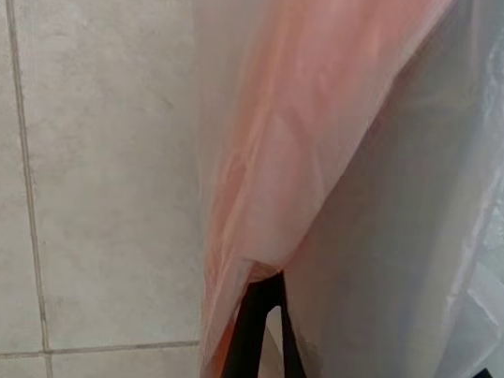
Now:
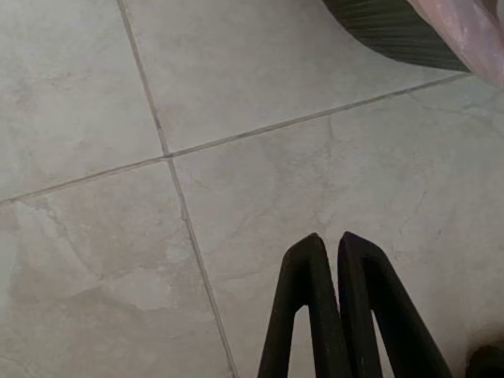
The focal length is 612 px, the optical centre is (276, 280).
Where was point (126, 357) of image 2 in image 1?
out of view
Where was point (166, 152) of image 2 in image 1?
[46, 347]
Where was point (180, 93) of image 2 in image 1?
[77, 287]
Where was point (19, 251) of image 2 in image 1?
out of view
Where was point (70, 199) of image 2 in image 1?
out of view
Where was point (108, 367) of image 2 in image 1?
out of view
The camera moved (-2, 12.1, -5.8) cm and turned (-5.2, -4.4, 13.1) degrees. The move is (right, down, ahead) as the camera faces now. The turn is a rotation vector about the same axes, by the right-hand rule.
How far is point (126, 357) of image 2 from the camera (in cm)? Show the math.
Match in image 1: out of view, so can't triangulate
Estimated depth ≈ 46.3 cm
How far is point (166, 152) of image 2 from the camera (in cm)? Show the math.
Match in image 1: (46, 347)
Lens distortion: small
With the camera's turn undone = (46, 347) rotated by (5.2, 4.4, -13.1) degrees = (114, 334)
Shift in y = 334 − 152 = 182 px
Pixels from centre = 334 − 280 = 54 px
Depth = (focal length × move down − pixels from centre × move ahead) ÷ shift = (612 × 12.1 − 54 × (-5.8)) ÷ 182 = (7405.2 − (-313.2)) ÷ 182 = 7718.4 ÷ 182 = 42.4 cm
